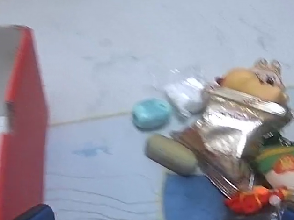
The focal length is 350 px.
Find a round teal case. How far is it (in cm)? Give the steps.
Position in the image: (151, 113)
Edge pixels: (131, 115), (172, 115)
Size in the image = 172 - 131 = 41 px
Real size ~ 4.0 cm
Distance = focal length * real size / size in the image = 350 * 4.0 / 41 = 34.1 cm
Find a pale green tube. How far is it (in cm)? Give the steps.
Position in the image: (171, 162)
Edge pixels: (146, 140), (198, 170)
Size in the image = sqrt((198 - 146)**2 + (170 - 140)**2) = 60 px
Real size ~ 5.5 cm
Distance = focal length * real size / size in the image = 350 * 5.5 / 60 = 32.1 cm
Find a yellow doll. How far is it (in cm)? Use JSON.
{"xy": [250, 82], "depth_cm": 34.6}
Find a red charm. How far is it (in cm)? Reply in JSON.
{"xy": [250, 201], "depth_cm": 27.5}
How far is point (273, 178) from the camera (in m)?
0.287
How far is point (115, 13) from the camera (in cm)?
49.5
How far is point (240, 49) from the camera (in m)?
0.462
